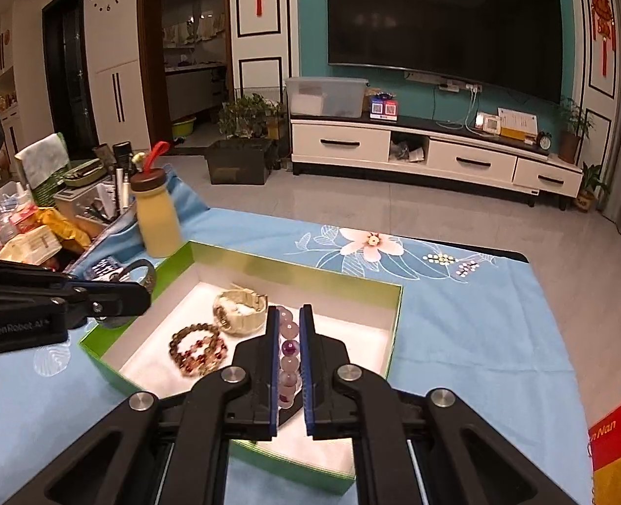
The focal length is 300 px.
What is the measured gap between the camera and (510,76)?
1.414 m

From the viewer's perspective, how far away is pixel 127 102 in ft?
7.105

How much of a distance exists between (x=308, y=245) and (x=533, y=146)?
1.941m

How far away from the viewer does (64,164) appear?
527 mm

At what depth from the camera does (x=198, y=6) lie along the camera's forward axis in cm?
283.1

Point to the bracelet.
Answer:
[287, 361]

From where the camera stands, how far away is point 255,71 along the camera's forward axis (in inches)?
72.49

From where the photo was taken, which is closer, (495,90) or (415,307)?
(415,307)

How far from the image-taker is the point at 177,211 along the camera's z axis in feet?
1.740

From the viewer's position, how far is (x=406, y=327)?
0.357 m

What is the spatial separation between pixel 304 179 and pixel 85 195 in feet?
4.967

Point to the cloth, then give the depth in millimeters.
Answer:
(467,335), 339 millimeters

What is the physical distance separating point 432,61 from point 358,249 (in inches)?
68.14

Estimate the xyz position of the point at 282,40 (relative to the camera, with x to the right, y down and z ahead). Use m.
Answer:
(-0.171, -1.430, 1.679)

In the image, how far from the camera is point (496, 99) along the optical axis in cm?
157.5

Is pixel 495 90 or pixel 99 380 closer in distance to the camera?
pixel 99 380

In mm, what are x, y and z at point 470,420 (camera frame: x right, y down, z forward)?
(37, 39, 55)

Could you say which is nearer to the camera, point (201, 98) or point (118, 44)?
point (118, 44)

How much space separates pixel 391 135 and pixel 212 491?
6.333ft
